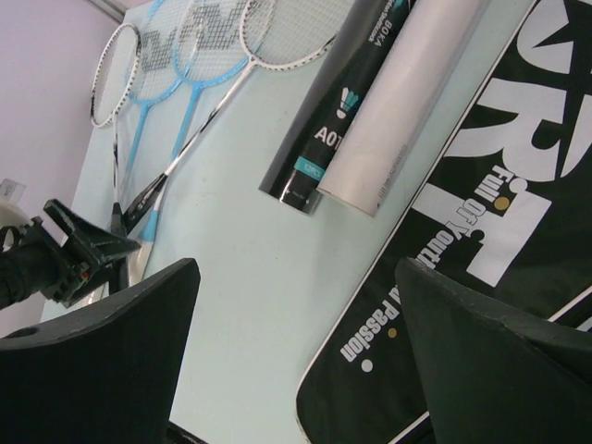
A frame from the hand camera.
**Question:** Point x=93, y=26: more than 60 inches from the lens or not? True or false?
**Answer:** False

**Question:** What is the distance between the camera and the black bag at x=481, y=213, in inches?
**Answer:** Close to 12.3 inches.

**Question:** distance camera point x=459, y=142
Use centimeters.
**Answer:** About 34.0 centimeters.

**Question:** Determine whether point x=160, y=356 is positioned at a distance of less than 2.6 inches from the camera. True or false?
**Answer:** False

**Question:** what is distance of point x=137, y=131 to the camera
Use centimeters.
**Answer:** It's 65.0 centimeters away.

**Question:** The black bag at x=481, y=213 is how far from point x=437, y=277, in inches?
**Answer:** 9.0 inches or so.

